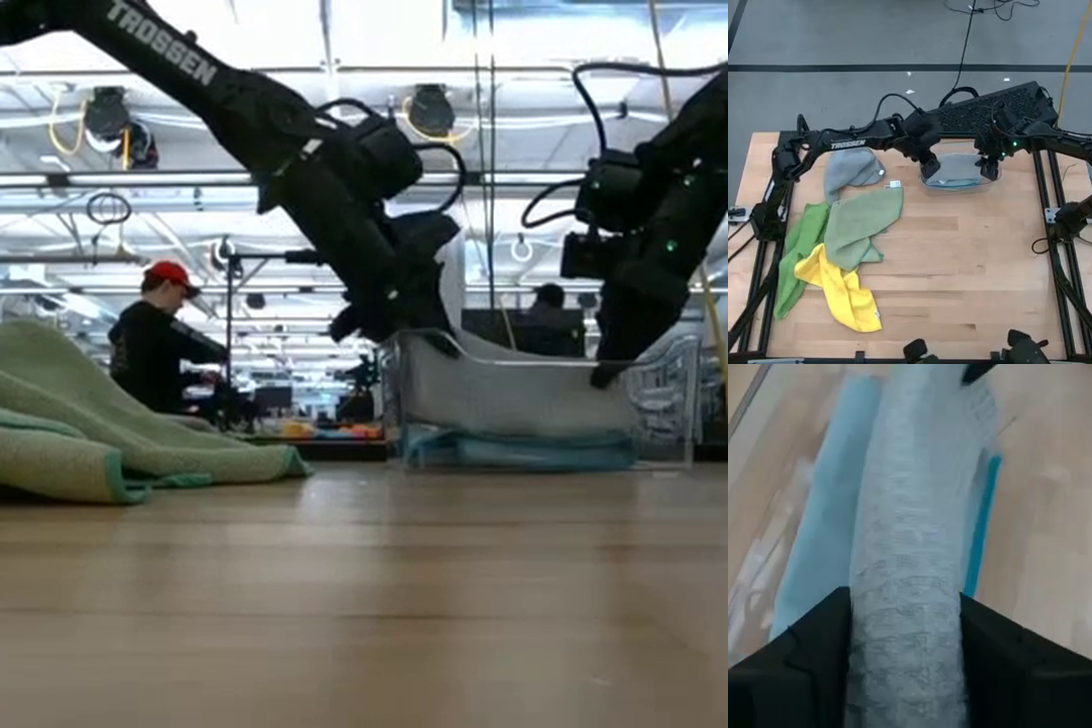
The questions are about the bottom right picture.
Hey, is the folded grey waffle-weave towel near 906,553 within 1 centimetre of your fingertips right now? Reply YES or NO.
NO
